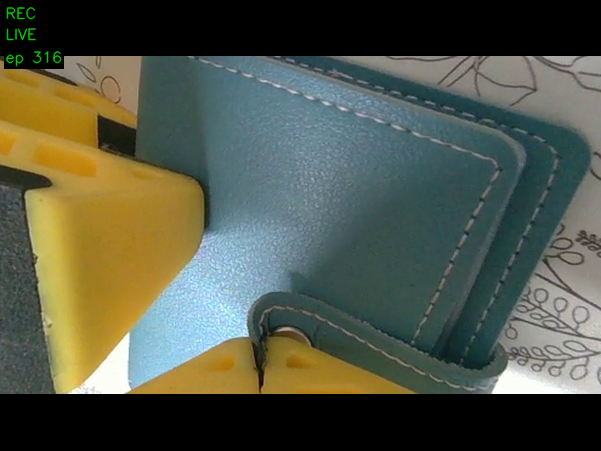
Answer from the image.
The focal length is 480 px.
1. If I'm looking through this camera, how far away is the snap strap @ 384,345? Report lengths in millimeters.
82 mm
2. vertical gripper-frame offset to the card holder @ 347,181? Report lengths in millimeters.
Up by 39 mm
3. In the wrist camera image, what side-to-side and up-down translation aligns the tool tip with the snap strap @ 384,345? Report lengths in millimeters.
Right by 21 mm, up by 11 mm
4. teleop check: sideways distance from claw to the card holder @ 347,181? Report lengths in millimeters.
Right by 14 mm
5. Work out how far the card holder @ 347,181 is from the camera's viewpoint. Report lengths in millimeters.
77 mm
